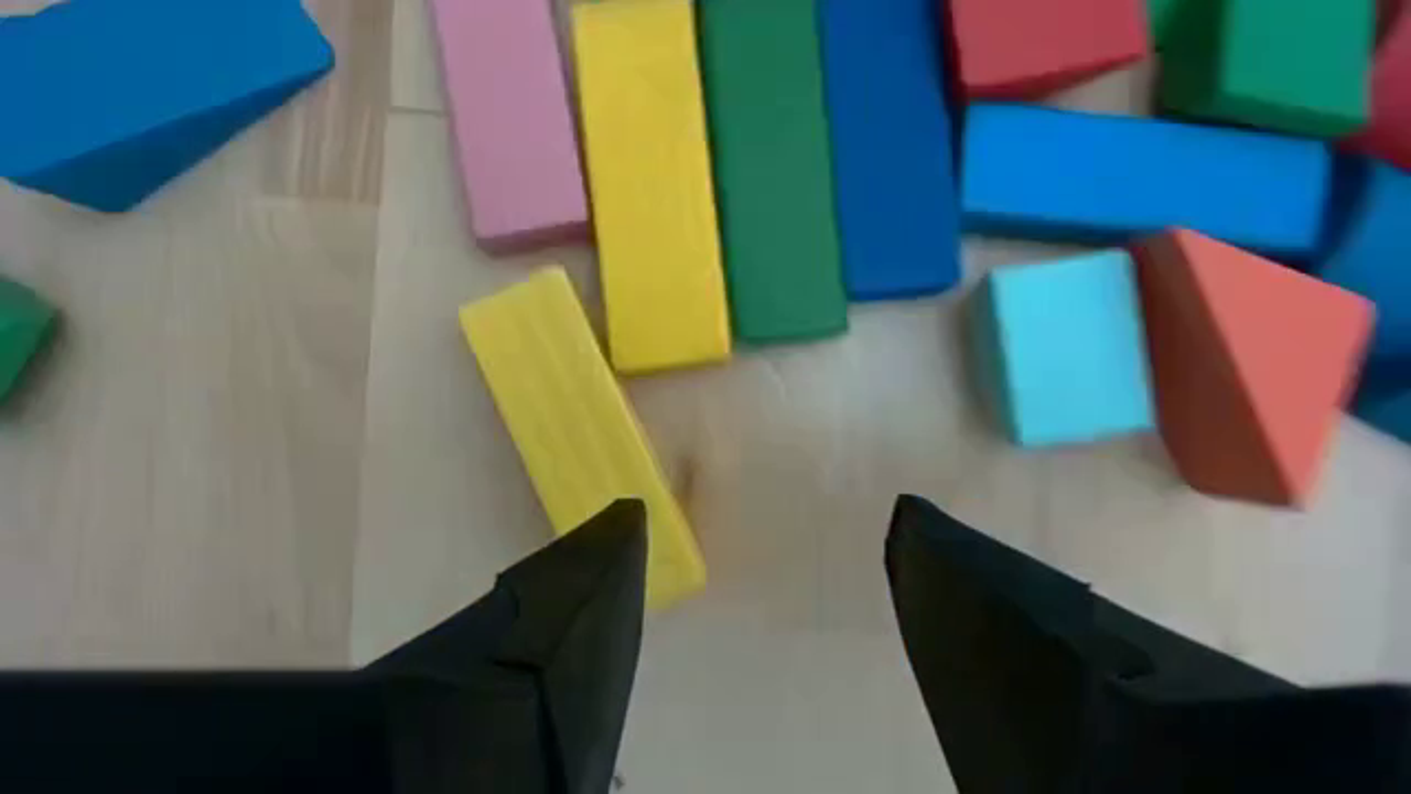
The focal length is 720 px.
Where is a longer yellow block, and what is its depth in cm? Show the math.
Position in the image: (556, 389)
Edge pixels: (529, 473), (636, 420)
Apparent size = sqrt((636 - 529)^2 + (473 - 420)^2) = 119 px
True size ≈ 2.4 cm
Depth = focal length * true size / apparent size = 720 * 2.4 / 119 = 14.5 cm
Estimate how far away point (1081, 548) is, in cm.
16.2
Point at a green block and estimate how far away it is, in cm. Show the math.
Position in the image: (761, 73)
Edge pixels: (715, 173), (829, 161)
Apparent size = sqrt((829 - 715)^2 + (173 - 161)^2) = 115 px
True size ≈ 2.4 cm
Depth = focal length * true size / apparent size = 720 * 2.4 / 115 = 15.0 cm
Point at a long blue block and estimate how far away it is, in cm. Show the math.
Position in the image: (1081, 177)
Edge pixels: (964, 165), (1326, 201)
Apparent size = sqrt((1326 - 964)^2 + (201 - 165)^2) = 364 px
True size ≈ 7.4 cm
Depth = focal length * true size / apparent size = 720 * 7.4 / 364 = 14.6 cm
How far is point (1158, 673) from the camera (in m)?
0.058
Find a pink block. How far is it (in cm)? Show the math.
Position in the image: (508, 91)
Edge pixels: (456, 129), (571, 108)
Apparent size = sqrt((571 - 456)^2 + (129 - 108)^2) = 117 px
True size ≈ 2.4 cm
Depth = focal length * true size / apparent size = 720 * 2.4 / 117 = 14.8 cm
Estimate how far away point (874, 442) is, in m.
0.162
